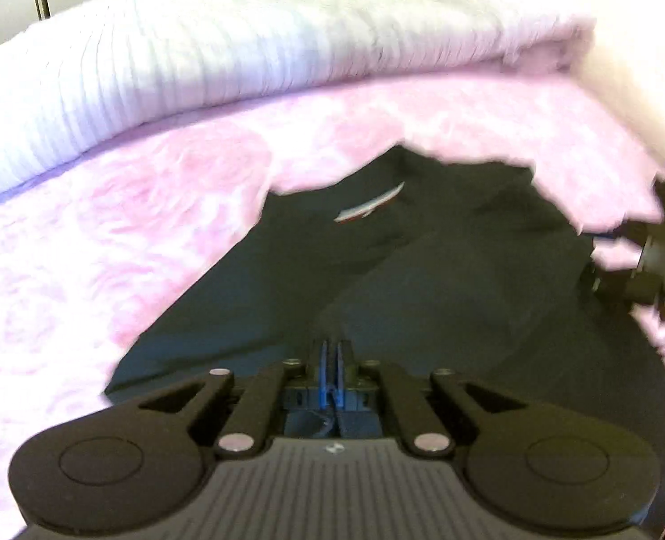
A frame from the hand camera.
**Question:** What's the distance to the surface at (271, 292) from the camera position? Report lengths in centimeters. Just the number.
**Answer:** 26.4

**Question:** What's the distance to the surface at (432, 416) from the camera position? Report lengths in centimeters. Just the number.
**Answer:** 7.0

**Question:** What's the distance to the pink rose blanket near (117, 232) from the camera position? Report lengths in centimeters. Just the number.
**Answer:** 27.6

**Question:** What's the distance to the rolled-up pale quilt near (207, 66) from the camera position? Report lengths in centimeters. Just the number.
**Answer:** 31.9

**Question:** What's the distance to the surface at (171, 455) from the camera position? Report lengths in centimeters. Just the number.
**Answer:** 5.3

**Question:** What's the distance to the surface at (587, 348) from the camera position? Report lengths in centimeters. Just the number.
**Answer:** 27.6

